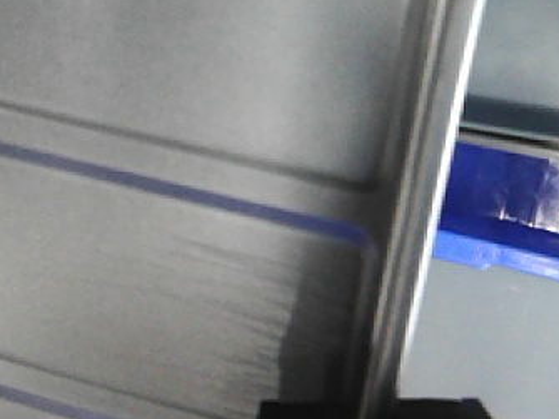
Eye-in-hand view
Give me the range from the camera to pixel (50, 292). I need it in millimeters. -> 144 millimeters
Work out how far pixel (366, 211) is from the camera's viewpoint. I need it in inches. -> 4.8 inches
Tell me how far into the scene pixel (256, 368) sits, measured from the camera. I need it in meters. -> 0.134 meters
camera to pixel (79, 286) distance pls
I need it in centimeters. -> 14.2 centimeters
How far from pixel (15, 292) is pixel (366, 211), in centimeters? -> 6.4 centimeters
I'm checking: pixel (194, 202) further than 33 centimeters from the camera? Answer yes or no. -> no
